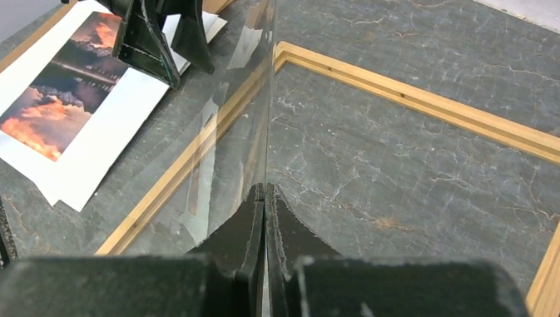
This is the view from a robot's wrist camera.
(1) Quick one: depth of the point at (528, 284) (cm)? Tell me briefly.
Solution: 32.7 cm.
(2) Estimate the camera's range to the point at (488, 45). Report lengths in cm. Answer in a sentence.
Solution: It's about 46.6 cm away.
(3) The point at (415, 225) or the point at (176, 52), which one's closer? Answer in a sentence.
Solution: The point at (415, 225) is in front.
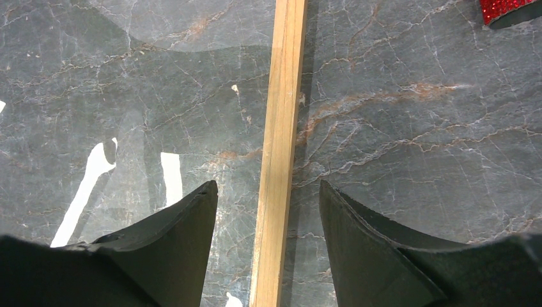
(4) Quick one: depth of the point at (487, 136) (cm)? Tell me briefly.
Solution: 16.1 cm.
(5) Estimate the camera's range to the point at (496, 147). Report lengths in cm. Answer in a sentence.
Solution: It's about 16.0 cm away.
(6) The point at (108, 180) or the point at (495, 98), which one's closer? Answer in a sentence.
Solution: The point at (495, 98) is in front.
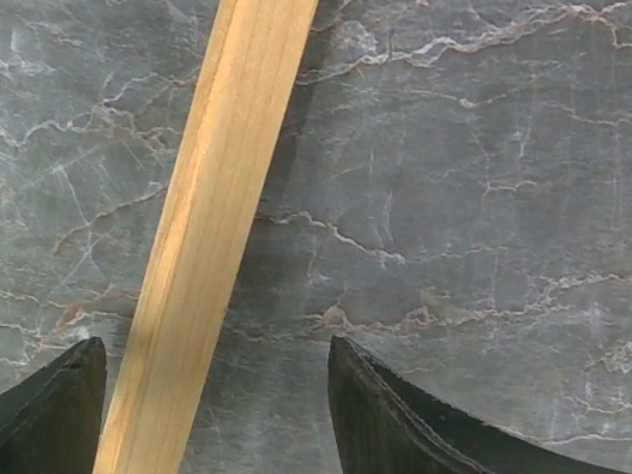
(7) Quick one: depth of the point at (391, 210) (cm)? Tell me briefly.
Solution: 16.4 cm.
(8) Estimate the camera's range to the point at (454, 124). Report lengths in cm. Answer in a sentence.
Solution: It's about 16.4 cm away.
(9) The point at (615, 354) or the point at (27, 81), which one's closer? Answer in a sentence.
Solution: The point at (27, 81) is in front.
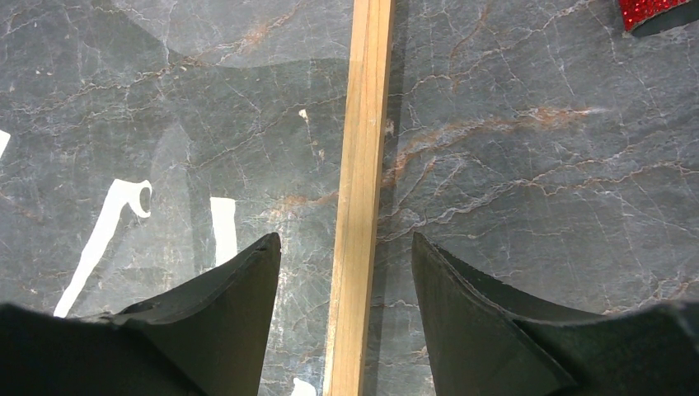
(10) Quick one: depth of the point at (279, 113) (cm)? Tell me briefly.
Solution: 20.3 cm.
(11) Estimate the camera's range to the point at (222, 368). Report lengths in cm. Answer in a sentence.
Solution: It's about 8.2 cm away.
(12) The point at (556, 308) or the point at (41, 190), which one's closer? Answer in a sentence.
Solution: The point at (556, 308) is in front.
